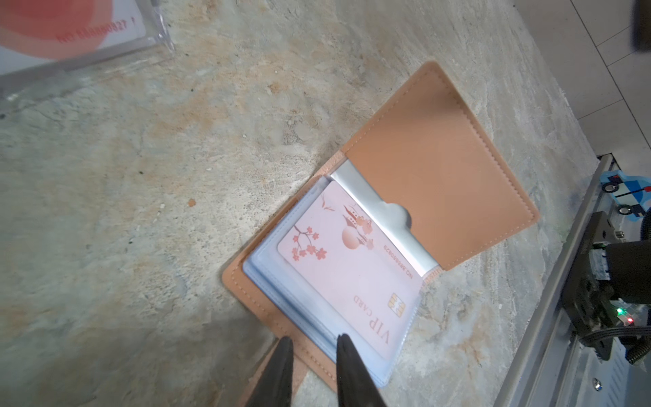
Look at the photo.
The object referred to as the pink card seen at 337,249 is roughly 0.08m long.
The z-distance from the camera to the pink card seen at 337,249 is 0.12m.
